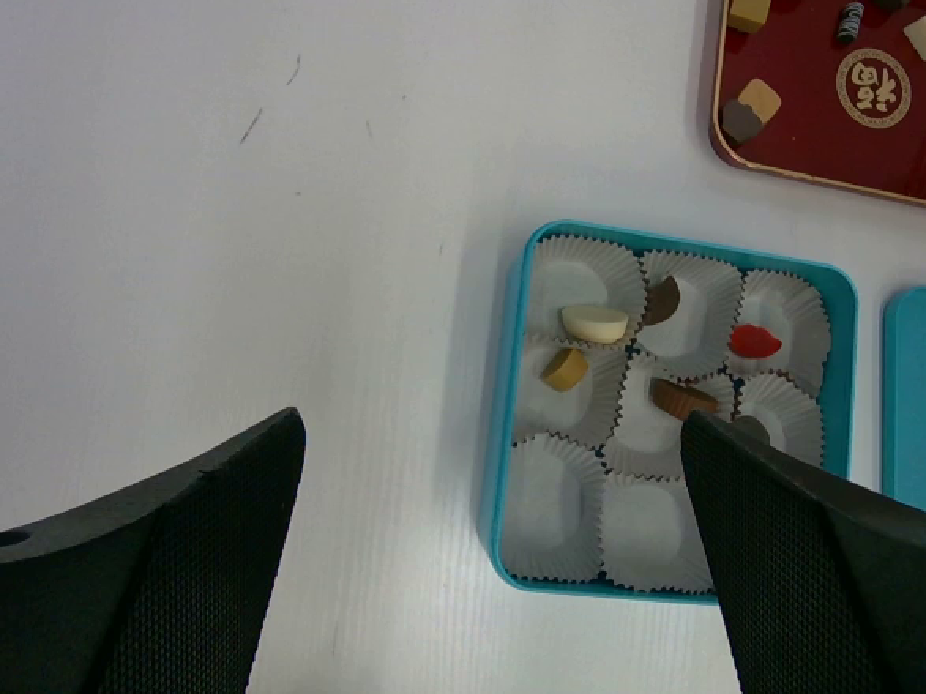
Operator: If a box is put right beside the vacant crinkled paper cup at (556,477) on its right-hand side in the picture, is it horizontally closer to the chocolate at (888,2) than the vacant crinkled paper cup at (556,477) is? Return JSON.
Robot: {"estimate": "yes"}
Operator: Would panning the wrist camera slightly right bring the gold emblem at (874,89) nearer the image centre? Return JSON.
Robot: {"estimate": "yes"}
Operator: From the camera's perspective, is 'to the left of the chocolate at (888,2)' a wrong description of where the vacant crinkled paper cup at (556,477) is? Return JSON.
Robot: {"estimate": "no"}
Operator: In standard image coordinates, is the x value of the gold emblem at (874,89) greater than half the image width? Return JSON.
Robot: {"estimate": "yes"}
